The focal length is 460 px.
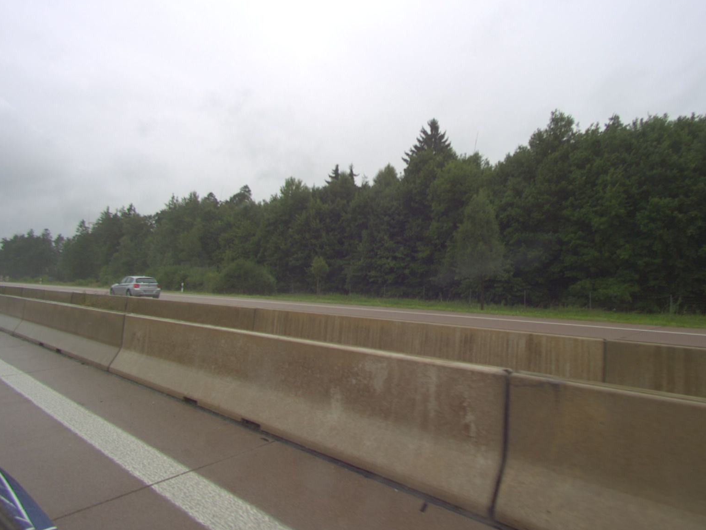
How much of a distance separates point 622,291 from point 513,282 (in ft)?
30.0

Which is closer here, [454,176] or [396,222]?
[454,176]

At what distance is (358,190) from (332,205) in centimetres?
673

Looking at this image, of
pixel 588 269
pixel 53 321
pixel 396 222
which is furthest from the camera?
pixel 396 222

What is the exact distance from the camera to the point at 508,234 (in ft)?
141

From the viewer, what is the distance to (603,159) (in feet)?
127

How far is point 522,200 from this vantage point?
42125 mm

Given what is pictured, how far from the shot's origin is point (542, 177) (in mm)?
42758

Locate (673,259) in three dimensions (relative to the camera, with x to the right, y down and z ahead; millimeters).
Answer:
(24752, -428, 34314)

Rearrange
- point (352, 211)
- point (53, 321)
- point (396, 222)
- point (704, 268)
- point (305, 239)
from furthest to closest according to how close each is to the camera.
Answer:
point (305, 239) > point (352, 211) > point (396, 222) > point (704, 268) > point (53, 321)

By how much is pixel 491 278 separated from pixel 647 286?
12474mm

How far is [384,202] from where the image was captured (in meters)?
57.2

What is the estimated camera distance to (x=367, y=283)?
55600 mm

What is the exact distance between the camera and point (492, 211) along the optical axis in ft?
113

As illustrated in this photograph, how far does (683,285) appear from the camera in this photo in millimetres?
34548

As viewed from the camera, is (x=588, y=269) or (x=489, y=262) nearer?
(x=489, y=262)

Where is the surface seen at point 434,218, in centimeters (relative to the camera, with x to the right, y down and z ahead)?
(914, -506, 5120)

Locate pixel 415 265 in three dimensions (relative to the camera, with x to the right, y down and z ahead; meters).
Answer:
(7.17, 0.01, 52.29)

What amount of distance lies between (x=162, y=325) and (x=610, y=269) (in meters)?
37.1

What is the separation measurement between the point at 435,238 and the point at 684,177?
22.7 meters

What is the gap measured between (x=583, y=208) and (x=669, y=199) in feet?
20.9

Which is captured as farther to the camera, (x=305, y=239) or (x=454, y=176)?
(x=305, y=239)

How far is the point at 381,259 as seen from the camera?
56.2 metres
